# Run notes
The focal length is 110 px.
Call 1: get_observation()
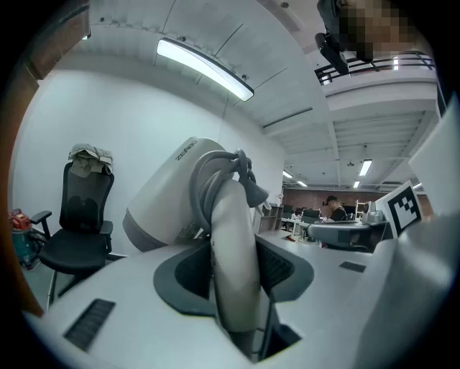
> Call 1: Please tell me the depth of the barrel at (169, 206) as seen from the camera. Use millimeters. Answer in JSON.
{"estimate_mm": 84}
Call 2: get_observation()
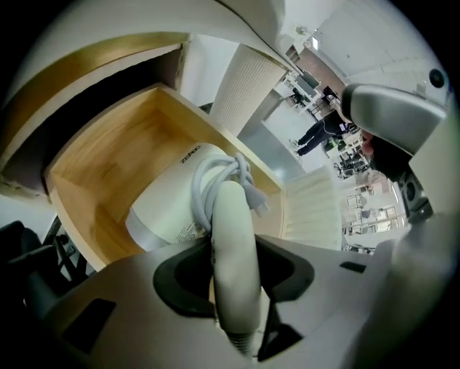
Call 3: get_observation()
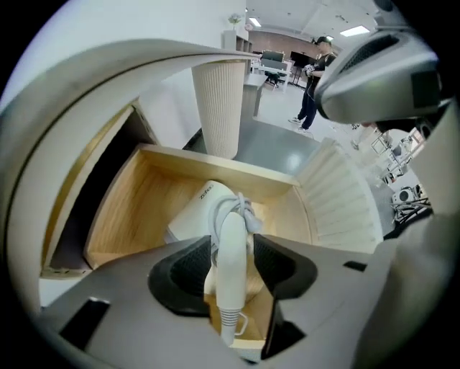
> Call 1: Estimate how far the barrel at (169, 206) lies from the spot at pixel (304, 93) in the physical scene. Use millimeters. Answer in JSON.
{"estimate_mm": 1858}
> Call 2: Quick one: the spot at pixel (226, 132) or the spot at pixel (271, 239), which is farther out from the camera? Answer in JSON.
{"estimate": "spot at pixel (226, 132)"}
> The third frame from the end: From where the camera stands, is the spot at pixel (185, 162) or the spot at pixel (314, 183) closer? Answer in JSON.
{"estimate": "spot at pixel (185, 162)"}
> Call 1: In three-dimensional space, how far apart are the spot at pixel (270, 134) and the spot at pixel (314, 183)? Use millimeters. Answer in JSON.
{"estimate_mm": 4345}
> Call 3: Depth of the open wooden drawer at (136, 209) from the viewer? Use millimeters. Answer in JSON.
{"estimate_mm": 178}
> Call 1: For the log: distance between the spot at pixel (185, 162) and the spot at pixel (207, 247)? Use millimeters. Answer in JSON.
{"estimate_mm": 78}
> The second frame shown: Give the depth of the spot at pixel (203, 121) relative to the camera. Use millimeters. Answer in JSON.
{"estimate_mm": 140}
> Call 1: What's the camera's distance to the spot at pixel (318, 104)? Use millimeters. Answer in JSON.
{"estimate_mm": 1076}
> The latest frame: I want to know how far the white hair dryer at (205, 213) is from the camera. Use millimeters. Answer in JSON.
{"estimate_mm": 139}
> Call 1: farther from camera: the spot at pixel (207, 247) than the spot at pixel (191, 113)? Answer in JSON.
{"estimate": false}
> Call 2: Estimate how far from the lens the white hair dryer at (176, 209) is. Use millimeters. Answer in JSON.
{"estimate_mm": 97}
